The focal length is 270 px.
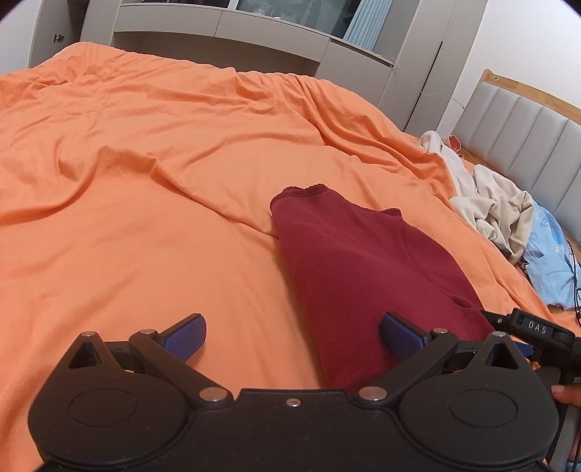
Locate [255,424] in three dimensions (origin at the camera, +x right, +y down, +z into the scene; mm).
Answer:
(-9, 38, 50)

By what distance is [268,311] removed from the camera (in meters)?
0.220

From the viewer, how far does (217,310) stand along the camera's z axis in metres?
0.205

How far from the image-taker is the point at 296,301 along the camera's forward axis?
0.236 metres

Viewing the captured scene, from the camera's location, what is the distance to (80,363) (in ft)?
0.228

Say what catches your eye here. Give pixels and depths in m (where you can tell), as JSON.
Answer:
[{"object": "orange bedsheet", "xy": [145, 182], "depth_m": 0.300}, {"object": "headboard", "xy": [523, 120]}, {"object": "small garment", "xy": [367, 276]}]

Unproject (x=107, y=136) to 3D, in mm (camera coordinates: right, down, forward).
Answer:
(-328, -200, 361)

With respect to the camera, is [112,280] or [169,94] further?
[169,94]

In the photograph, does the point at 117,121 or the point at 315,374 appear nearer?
the point at 315,374

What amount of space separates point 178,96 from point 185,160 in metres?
0.415

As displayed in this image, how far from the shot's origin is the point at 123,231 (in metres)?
0.233

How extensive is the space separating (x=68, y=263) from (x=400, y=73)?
197.7 cm

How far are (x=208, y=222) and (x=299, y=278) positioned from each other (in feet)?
0.430

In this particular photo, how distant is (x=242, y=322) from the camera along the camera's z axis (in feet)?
0.668

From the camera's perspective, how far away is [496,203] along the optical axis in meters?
0.559

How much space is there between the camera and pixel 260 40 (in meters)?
1.245

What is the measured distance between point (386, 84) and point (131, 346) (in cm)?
194.9

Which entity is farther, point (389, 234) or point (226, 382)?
point (389, 234)
